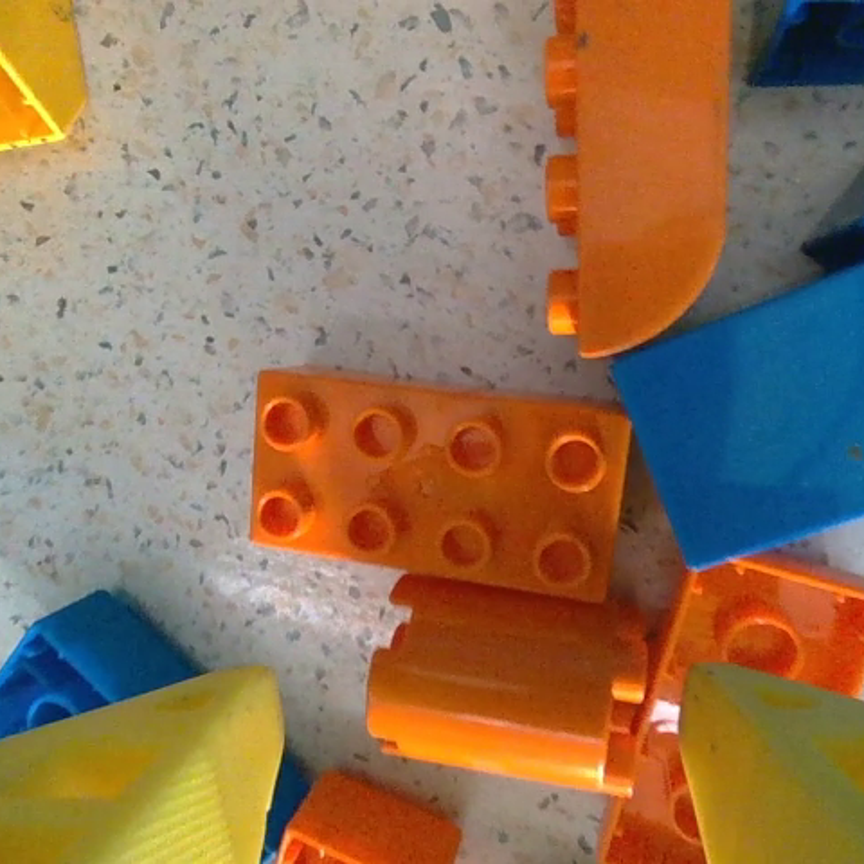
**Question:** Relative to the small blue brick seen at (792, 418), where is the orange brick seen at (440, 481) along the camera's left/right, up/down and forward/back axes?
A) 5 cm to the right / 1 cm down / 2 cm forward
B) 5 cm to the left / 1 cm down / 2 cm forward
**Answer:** B) 5 cm to the left / 1 cm down / 2 cm forward

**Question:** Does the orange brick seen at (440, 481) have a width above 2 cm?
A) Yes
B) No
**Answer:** A) Yes

